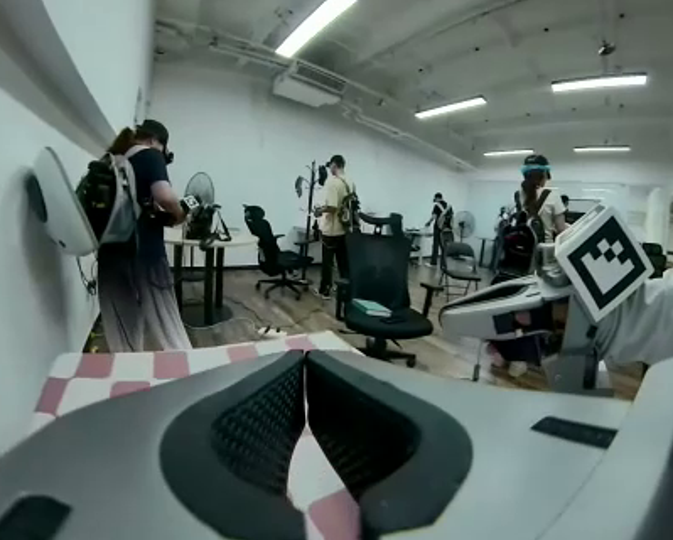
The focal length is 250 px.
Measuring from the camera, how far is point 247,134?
10.675 ft

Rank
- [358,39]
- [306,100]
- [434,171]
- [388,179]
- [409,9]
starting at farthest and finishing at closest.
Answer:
1. [434,171]
2. [388,179]
3. [306,100]
4. [358,39]
5. [409,9]

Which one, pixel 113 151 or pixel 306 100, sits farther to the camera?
pixel 306 100

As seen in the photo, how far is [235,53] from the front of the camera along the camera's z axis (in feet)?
7.719

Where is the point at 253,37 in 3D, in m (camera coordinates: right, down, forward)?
(-0.938, -2.804, 2.213)

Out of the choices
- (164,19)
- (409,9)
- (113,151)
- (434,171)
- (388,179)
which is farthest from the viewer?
(434,171)

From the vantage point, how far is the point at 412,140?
5.248 metres

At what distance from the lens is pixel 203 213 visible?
167.5cm

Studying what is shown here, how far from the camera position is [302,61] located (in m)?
2.534

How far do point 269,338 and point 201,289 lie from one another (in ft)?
4.280

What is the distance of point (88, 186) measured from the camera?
2.289 ft

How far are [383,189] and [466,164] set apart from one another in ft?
7.761

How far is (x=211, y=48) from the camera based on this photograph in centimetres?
206.5

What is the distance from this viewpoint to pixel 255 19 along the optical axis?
1.980m

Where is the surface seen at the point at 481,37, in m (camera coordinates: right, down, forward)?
(2.124, -3.023, 2.425)

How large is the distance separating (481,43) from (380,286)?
3707 mm

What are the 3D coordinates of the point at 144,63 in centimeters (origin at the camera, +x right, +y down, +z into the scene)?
(-194.2, -208.1, 162.7)

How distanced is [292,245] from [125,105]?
3.110 m

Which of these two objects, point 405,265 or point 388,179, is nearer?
point 405,265

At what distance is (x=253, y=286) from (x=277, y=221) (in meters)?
1.237

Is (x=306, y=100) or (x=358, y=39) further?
(x=306, y=100)

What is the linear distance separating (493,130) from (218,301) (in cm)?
651.7

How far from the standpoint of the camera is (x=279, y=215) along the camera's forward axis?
3906 mm
